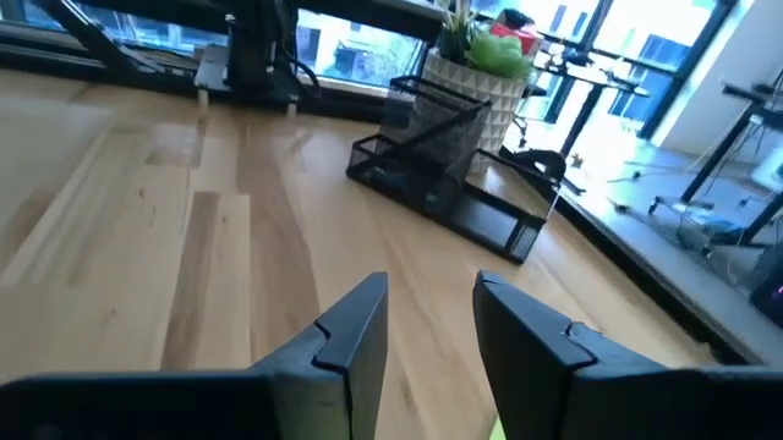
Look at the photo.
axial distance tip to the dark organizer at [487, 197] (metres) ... 0.338
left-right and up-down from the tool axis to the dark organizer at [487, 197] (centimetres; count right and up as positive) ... [8.8, -7.8]
